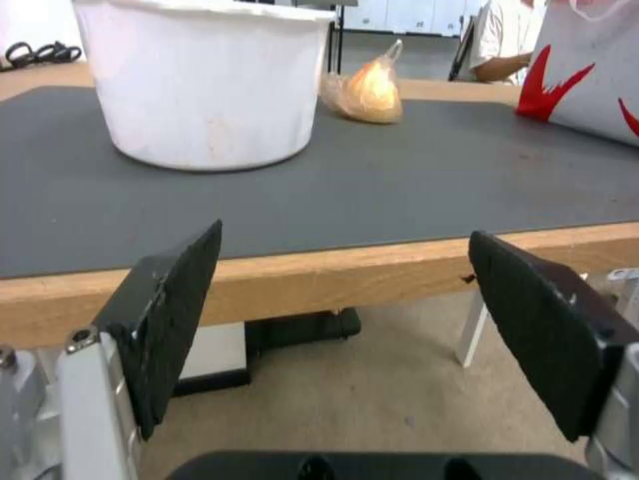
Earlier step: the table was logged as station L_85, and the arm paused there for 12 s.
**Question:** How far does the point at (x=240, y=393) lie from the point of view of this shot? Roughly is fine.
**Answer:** The distance between the lens and the point at (x=240, y=393) is 43 inches.

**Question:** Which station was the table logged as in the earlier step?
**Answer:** Station L_85

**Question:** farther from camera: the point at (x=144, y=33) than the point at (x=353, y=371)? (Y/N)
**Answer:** N

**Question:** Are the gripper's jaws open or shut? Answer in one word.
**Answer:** Open

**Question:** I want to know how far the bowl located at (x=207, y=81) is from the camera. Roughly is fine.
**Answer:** From where the picture was taken, the bowl located at (x=207, y=81) is about 9 inches away.

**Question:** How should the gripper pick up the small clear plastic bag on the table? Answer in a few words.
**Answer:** Gently, by its gathered top

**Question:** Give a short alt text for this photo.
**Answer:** Gripper facing a table with a tub and bags

